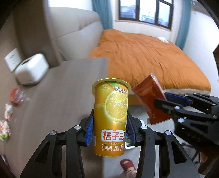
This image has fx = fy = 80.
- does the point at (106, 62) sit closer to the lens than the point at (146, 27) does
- Yes
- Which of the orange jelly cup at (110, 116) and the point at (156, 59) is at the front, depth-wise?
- The orange jelly cup at (110, 116)
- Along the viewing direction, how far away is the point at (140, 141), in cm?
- 6 cm
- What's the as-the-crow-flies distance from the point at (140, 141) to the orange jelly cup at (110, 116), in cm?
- 4 cm
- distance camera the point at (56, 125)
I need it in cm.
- 15 cm
